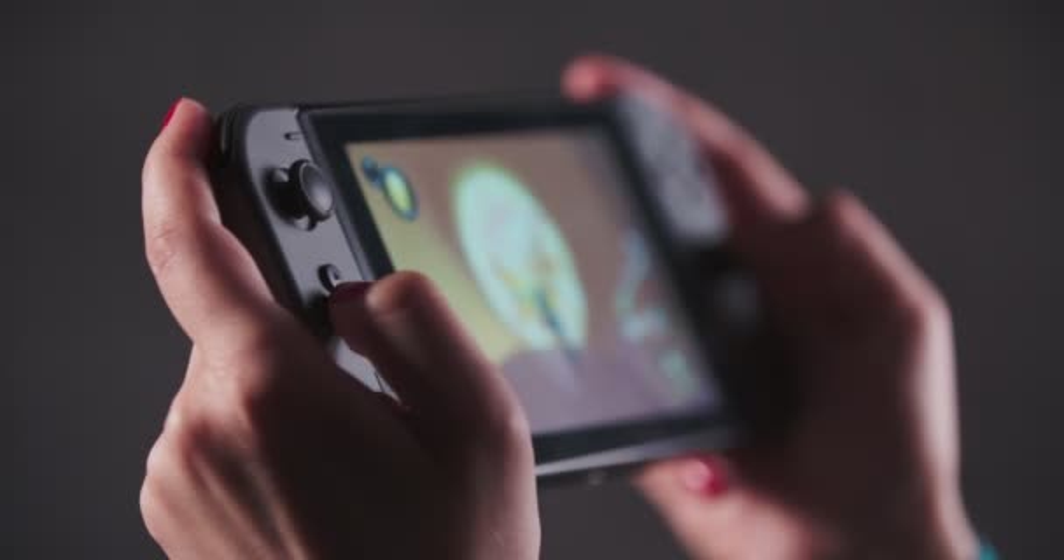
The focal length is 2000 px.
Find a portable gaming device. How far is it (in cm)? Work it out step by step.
Position in the image: (513, 254)
Edges: (219, 123), (739, 354)
Span in pixels = √((739 - 219)² + (354 - 123)²) = 569 px
Actual span ≈ 19.1 cm
Distance = focal length · actual span / span in pixels = 2000 · 19.1 / 569 = 67.1 cm
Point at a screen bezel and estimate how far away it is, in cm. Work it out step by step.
Position in the image: (520, 119)
Edges: (349, 105), (737, 427)
Span in pixels = √((737 - 349)² + (427 - 105)²) = 504 px
Actual span ≈ 16.4 cm
Distance = focal length · actual span / span in pixels = 2000 · 16.4 / 504 = 65.1 cm
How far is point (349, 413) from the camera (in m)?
0.517
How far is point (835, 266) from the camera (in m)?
0.768
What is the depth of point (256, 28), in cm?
83.8
